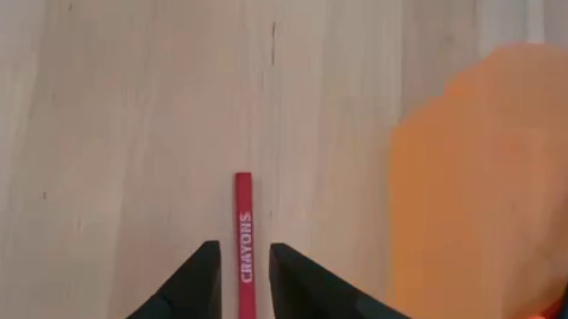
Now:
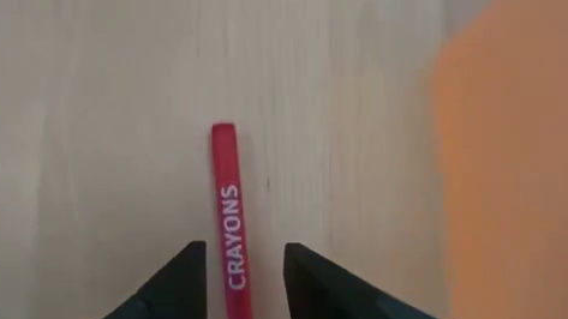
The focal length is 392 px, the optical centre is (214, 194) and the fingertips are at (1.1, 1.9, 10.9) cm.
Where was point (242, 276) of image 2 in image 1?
[250, 274]
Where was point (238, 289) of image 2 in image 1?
[247, 282]
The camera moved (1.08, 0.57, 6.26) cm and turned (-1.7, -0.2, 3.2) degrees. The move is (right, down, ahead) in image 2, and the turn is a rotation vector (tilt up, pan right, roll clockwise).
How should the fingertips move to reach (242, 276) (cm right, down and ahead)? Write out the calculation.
In image 1: (250, 274)
Lens distortion: small
Corrected for the turn = (250, 274) rotated by (1.7, 0.2, -3.2) degrees = (255, 260)
Parallax in y = 260 - 276 = -16 px
Pixels from centre = 260 - 194 = 66 px
Depth = (focal length * move down - pixels from centre * move ahead) / parallax = (392 * 0.57 - 66 * 6.26) / (-16) = (223.44 - 413.16) / (-16) = -189.72 / (-16) = 11.9 cm
Right of the camera = (x - centre x) * depth / focal length = (242 - 214) * 11.9 / 392 = 0.8 cm
Down from the camera = (y - centre y) * depth / focal length = (276 - 194) * 11.9 / 392 = 2.5 cm
Offset = (right, down, depth) - fingertips = (0.8, 2.5, 11.9) - (1.1, 1.9, 10.9) = (-0.3, 0.6, 1.0) cm
Between the fingers? maybe
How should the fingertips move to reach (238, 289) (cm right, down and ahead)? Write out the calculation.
In image 1: (247, 282)
Lens distortion: small
Corrected for the turn = (247, 282) rotated by (1.7, 0.2, -3.2) degrees = (253, 268)
Parallax in y = 268 - 289 = -21 px
Pixels from centre = 268 - 194 = 74 px
Depth = (focal length * move down - pixels from centre * move ahead) / parallax = (392 * 0.57 - 74 * 6.26) / (-21) = (223.44 - 463.24) / (-21) = -239.8 / (-21) = 11.4 cm
Right of the camera = (x - centre x) * depth / focal length = (238 - 214) * 11.4 / 392 = 0.7 cm
Down from the camera = (y - centre y) * depth / focal length = (289 - 194) * 11.4 / 392 = 2.8 cm
Offset = (right, down, depth) - fingertips = (0.7, 2.8, 11.4) - (1.1, 1.9, 10.9) = (-0.4, 0.9, 0.5) cm
Between the fingers? maybe
